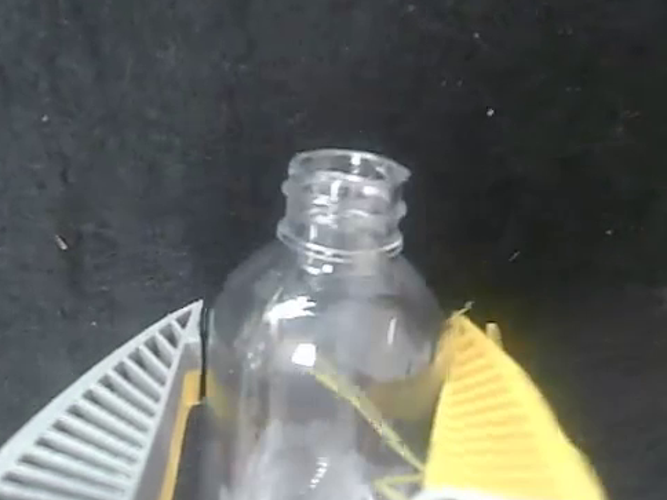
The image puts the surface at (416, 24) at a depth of 0.114 m.
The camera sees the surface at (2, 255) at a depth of 0.129 m.
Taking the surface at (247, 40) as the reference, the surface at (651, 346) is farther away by 0.027 m.
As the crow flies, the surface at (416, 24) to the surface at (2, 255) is 0.097 m.
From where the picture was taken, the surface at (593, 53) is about 0.117 m away.
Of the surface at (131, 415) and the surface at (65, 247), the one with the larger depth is the surface at (65, 247).
